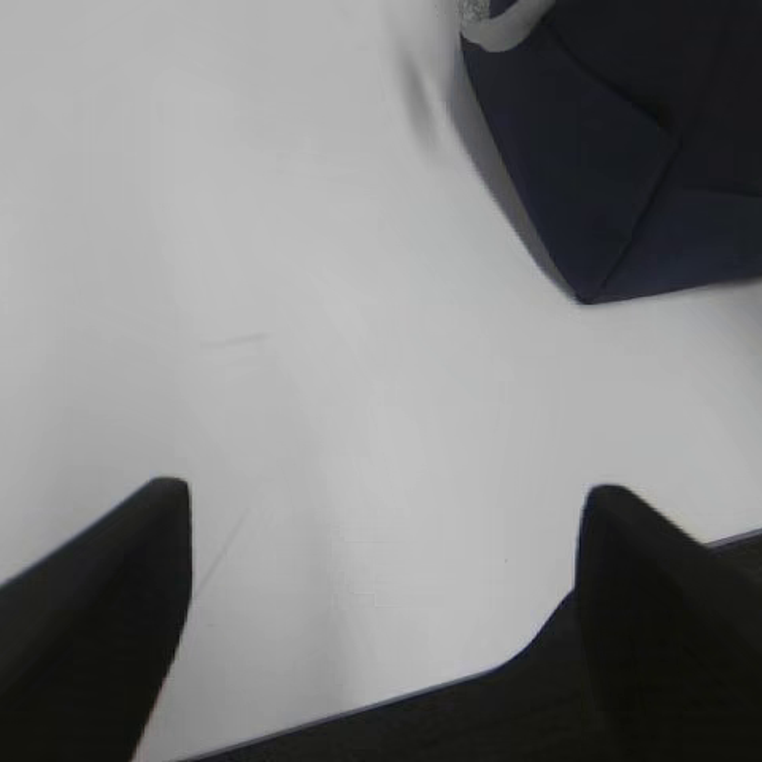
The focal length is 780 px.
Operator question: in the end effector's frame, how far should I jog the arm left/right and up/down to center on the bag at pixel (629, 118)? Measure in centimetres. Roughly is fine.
The sideways and vertical offset from the gripper's axis to the bag at pixel (629, 118) is 10 centimetres to the right and 5 centimetres up.
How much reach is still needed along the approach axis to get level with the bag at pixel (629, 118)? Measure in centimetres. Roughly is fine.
To be level with the bag at pixel (629, 118), the gripper must still advance 24 centimetres.
